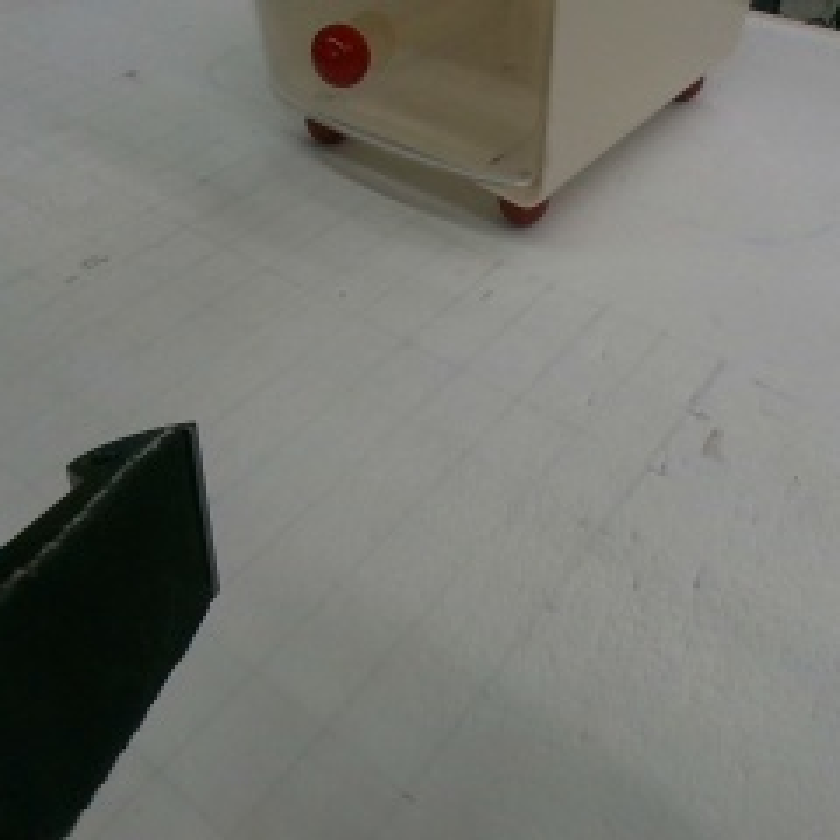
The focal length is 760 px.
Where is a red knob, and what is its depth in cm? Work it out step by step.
Location: (337, 50)
Endpoints: (313, 56), (369, 56)
Apparent span = 369 - 313 = 56 px
Real span ≈ 1.6 cm
Distance = focal length × real span / apparent span = 760 × 1.6 / 56 = 21.7 cm
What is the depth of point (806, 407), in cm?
20.5
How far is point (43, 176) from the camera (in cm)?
27.8
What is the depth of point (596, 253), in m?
0.250
